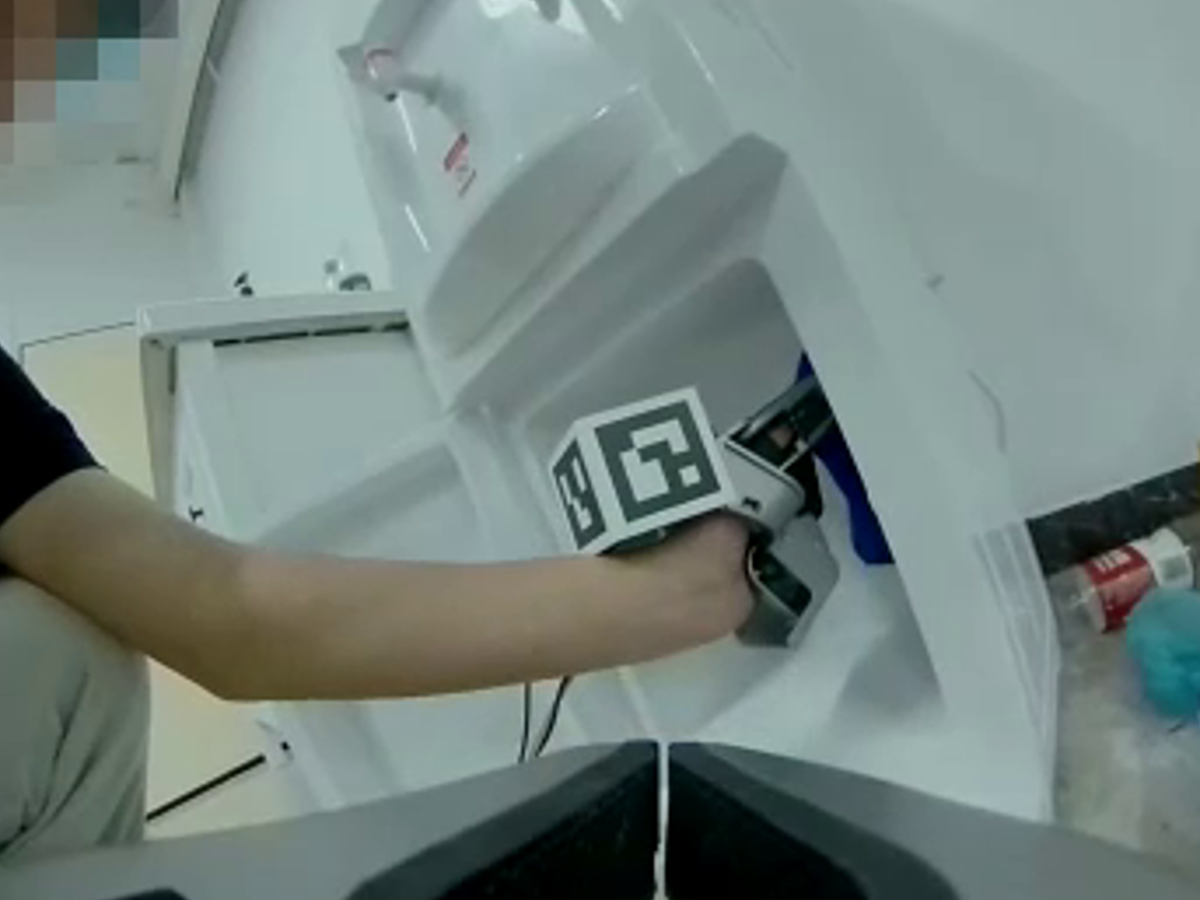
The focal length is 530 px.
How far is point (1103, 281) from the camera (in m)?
0.37
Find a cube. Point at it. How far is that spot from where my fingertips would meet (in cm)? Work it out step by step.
Where the fingertips would meet: pixel (616, 746), depth: about 10.7 cm
Cube: pixel (655, 478), depth: about 26.5 cm
Forward = object depth - fingertip depth = 26.5 - 10.7 = 15.8 cm
Right of the fingertips: about 1.0 cm
Down from the fingertips: about -6.3 cm
Total distance = sqrt(forward^2 + right^2 + down^2) = sqrt(15.8^2 + 1.0^2 + (-6.3)^2) = 17.0 cm
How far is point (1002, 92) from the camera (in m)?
0.37
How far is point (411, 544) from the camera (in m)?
0.47
